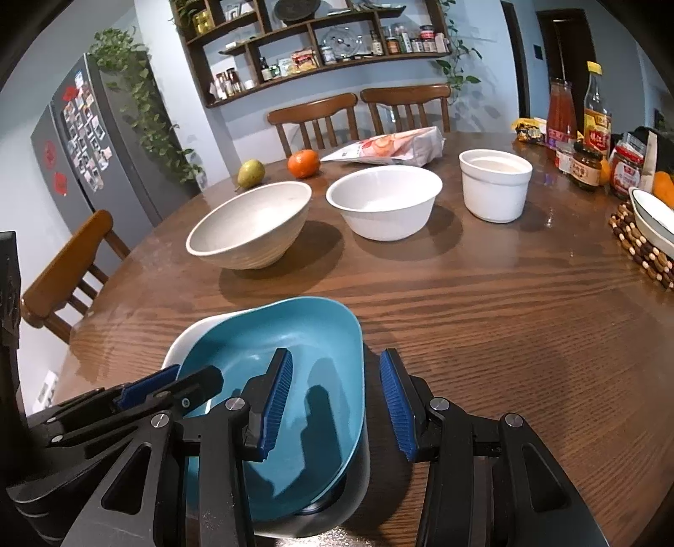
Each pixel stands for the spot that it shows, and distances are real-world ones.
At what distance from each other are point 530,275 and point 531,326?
2.14 inches

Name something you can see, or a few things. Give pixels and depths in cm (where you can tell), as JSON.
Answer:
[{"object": "large white bowl", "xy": [249, 227], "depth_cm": 29.5}, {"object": "medium white bowl", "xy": [383, 202]}, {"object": "small white pot", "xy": [495, 185], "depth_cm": 19.6}]

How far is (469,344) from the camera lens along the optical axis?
5.78 inches

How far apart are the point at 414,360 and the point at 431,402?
0.250 ft

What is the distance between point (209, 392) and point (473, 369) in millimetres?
151

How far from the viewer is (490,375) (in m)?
0.128

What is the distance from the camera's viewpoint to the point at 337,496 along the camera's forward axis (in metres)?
0.088

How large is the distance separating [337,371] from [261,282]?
0.463ft

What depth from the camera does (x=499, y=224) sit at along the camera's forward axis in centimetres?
22.7

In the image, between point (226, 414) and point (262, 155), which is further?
point (262, 155)

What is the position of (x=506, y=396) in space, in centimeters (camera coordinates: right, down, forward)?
(9.8, 6.2, 11.5)

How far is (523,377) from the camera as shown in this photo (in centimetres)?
11.9

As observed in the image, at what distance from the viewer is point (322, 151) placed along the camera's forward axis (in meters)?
0.586

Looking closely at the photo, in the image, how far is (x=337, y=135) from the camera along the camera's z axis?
1212 millimetres

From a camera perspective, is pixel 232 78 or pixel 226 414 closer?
pixel 226 414

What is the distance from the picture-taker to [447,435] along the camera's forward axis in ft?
0.195

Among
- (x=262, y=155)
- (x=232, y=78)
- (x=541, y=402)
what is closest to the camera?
(x=541, y=402)

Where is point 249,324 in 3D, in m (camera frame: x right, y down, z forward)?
(-0.056, 0.024, 0.163)
